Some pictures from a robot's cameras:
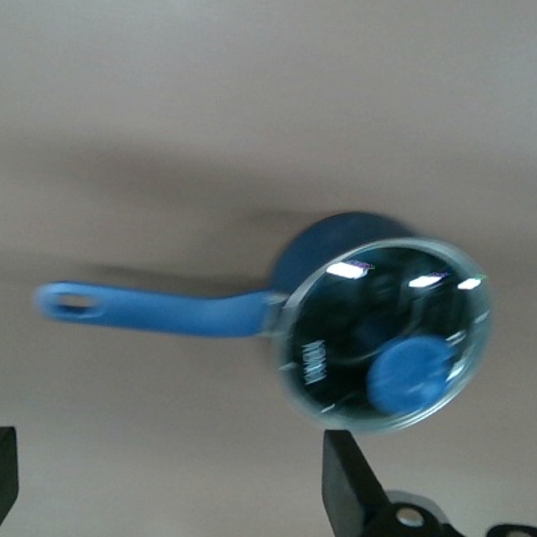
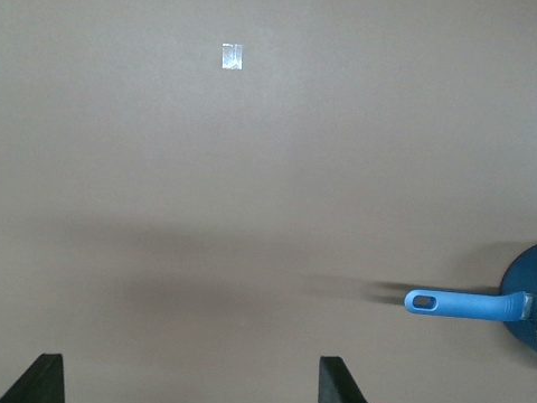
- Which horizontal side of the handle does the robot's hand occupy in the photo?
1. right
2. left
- 2
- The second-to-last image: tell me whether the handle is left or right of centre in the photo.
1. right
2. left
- 2
